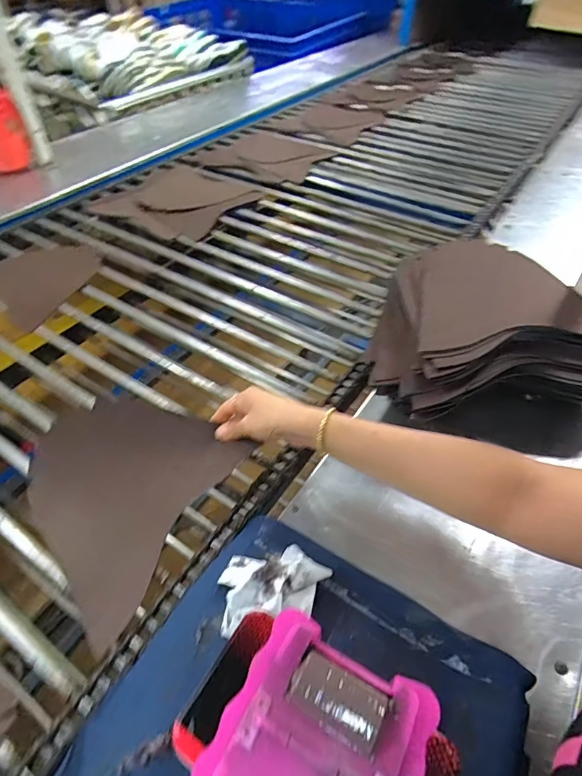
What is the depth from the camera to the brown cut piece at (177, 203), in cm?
105.9
